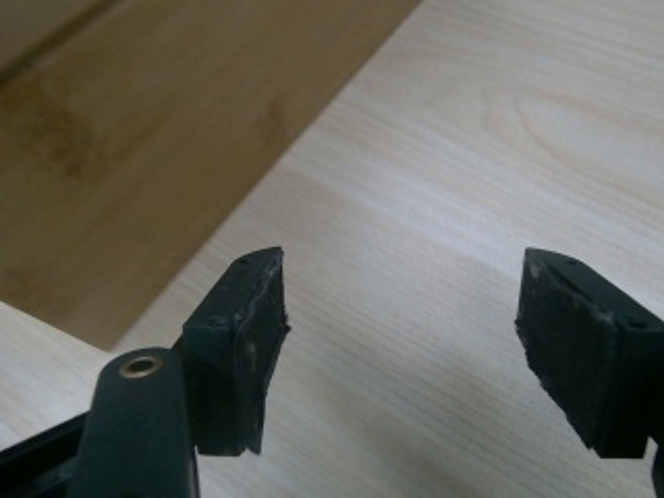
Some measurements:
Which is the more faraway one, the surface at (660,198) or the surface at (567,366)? the surface at (660,198)
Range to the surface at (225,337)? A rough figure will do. around 7 cm
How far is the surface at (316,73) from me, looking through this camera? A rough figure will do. around 16 cm
